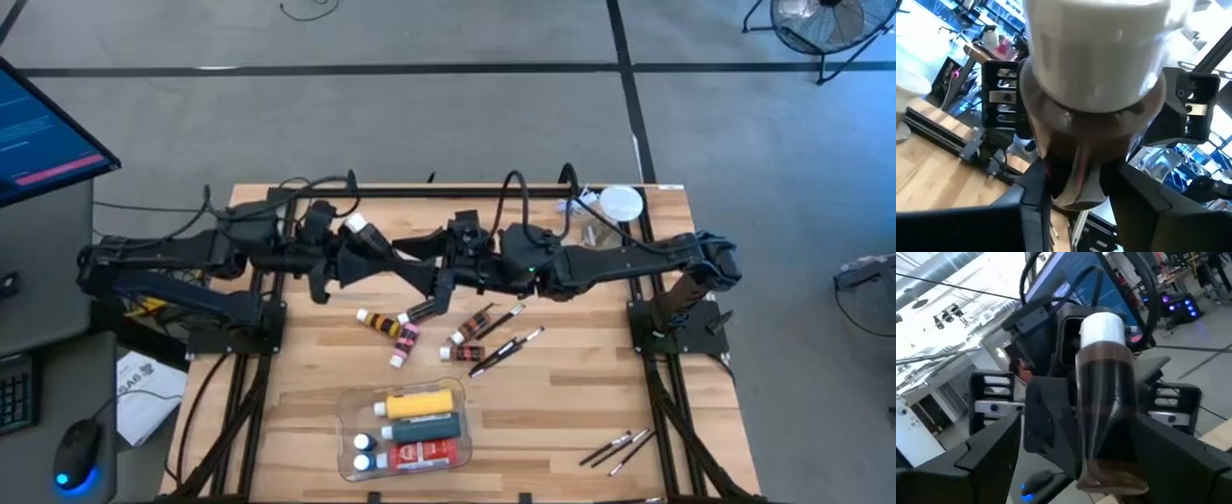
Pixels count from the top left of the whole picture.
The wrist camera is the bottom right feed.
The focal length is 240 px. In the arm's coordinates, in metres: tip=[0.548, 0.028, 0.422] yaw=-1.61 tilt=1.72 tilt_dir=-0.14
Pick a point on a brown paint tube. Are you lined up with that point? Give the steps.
Brown paint tube: pixel (1104, 406)
Going straight down, the gripper lands at: (1084, 433)
Gap right in the image: about 0.014 m
Gap up in the image: about 0.000 m
Image right, in the arm's axes = (cos(yaw), sin(yaw)) = (cos(-1.61), sin(-1.61)) = (-0.039, -0.999)
Image up, in the arm's axes = (-sin(yaw), cos(yaw)) = (0.999, -0.039)
Move = gap right * image right + gap up * image up = 0.014 * (-0.039, -0.999) + 0.000 * (0.999, -0.039) = (-0.001, -0.014) m
Goal = tip + move = (0.548, 0.028) + (-0.001, -0.014) = (0.547, 0.014) m
Length of the move = sqrt((-0.001)^2 + (-0.014)^2) = 0.014 m
Lined up (within 0.02 m)? 0.014 < 0.02, so yes
